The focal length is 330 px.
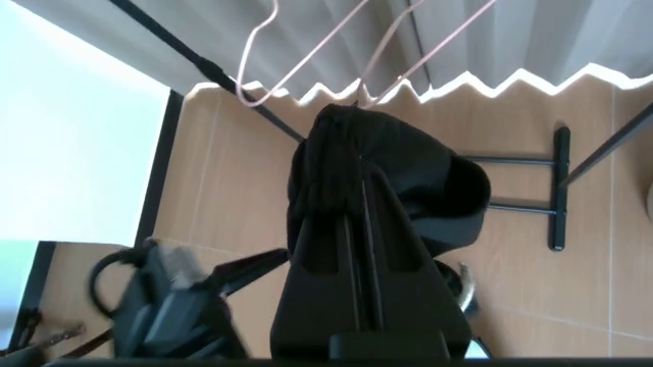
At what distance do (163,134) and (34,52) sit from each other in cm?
62.3

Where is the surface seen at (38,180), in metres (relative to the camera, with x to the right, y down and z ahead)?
(-1.162, -0.003, 1.341)

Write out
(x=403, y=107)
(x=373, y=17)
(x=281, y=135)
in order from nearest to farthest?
1. (x=373, y=17)
2. (x=403, y=107)
3. (x=281, y=135)

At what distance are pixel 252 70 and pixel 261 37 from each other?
0.885ft

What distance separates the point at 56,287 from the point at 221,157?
129.4 centimetres

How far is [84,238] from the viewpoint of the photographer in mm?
1512

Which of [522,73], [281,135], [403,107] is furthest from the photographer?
[281,135]

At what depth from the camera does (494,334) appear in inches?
41.47

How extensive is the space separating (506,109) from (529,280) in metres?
0.593

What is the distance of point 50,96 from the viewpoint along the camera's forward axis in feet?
4.425

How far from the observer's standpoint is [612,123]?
1058 mm

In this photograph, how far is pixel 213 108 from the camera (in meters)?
1.803

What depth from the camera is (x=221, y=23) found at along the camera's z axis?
1089 mm

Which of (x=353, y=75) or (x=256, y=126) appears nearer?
(x=353, y=75)

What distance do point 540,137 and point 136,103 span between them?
1.781 meters

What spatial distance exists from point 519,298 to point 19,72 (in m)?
1.954

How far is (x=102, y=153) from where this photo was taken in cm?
154.7

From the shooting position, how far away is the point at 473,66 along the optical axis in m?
1.138

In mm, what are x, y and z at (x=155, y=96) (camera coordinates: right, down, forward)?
(-892, -452, 1753)

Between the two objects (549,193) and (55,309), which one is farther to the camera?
(55,309)

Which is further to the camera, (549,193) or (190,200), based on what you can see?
(190,200)

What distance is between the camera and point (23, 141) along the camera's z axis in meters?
1.289

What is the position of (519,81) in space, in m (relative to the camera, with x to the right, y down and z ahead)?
(0.702, -0.363, 1.194)
